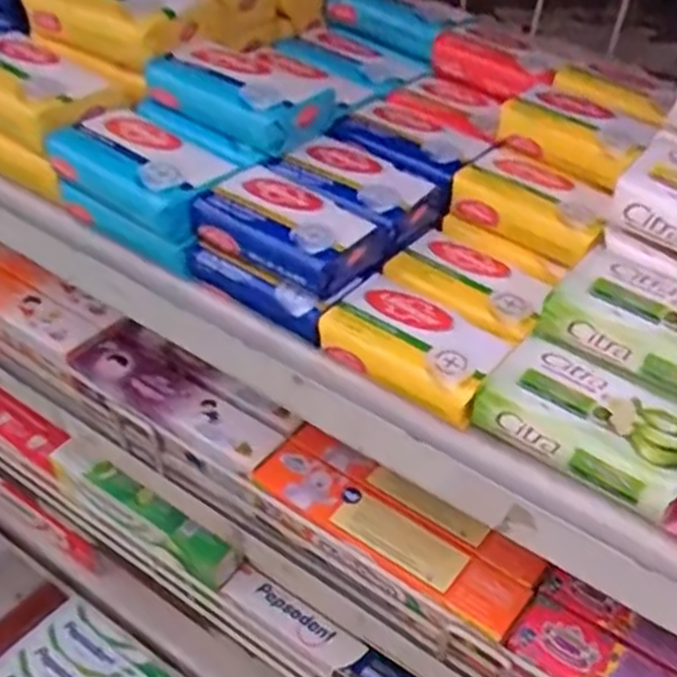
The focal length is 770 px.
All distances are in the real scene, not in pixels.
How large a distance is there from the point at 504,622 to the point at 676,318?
16.9 cm

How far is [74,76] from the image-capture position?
411mm

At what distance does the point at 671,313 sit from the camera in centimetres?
30.2

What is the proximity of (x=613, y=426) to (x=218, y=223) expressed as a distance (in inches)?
7.54

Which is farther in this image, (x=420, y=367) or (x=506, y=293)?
(x=506, y=293)

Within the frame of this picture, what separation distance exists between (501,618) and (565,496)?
109 millimetres

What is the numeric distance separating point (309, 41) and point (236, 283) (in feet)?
0.696

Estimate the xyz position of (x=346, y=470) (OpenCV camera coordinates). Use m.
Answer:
(0.005, 0.075, 0.429)

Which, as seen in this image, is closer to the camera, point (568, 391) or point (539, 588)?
point (568, 391)

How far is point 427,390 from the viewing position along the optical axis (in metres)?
0.310

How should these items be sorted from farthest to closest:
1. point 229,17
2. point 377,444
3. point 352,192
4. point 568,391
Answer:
1. point 229,17
2. point 352,192
3. point 377,444
4. point 568,391

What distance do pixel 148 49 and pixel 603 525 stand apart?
12.59 inches

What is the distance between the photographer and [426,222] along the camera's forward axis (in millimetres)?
389

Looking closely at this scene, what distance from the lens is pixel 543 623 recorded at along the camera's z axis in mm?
362

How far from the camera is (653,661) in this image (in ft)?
1.147

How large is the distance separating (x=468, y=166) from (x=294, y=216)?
0.093 m

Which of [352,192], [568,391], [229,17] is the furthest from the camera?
[229,17]

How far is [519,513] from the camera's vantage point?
0.978 feet

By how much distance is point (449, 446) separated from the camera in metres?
0.307

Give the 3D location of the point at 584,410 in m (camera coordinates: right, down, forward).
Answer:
(0.095, 0.028, 0.293)

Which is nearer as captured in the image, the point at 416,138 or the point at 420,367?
the point at 420,367

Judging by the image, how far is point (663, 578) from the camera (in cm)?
27.2

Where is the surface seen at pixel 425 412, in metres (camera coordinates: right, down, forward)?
(0.036, 0.031, 0.312)
